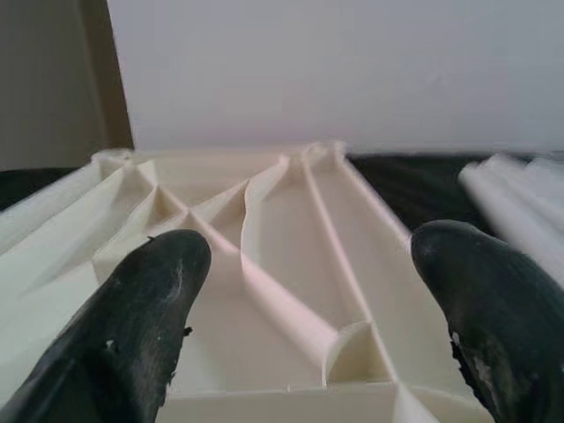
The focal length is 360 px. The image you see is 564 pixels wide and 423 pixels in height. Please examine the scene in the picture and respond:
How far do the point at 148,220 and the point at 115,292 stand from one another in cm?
26.5

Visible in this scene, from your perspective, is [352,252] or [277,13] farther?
[277,13]

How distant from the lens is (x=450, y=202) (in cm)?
39.0

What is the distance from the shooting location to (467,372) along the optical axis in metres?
0.078

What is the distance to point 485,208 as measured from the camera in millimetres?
354

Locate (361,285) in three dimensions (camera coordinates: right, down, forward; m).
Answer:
(0.046, 0.044, 0.199)

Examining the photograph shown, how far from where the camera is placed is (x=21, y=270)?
0.245 metres

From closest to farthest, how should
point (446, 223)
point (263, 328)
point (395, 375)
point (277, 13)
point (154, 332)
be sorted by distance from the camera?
1. point (154, 332)
2. point (446, 223)
3. point (395, 375)
4. point (263, 328)
5. point (277, 13)

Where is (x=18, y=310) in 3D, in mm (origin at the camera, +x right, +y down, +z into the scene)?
(-149, 60, 205)

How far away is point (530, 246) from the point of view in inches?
10.13

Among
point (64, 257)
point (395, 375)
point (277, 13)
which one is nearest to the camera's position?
point (395, 375)

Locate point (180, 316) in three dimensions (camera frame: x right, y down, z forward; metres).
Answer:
(-0.021, 0.023, 0.076)

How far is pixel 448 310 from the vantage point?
0.081m

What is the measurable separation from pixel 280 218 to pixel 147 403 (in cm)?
26.2

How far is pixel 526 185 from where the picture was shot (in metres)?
0.384

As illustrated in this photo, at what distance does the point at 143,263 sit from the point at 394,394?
0.352 ft

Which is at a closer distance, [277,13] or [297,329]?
[297,329]

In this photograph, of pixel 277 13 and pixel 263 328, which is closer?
pixel 263 328

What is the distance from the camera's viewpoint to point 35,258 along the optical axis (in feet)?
0.858

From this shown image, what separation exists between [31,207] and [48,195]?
3.7cm

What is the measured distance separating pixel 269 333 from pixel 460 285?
136 mm

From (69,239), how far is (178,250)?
0.856ft

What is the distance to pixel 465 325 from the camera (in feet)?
0.241
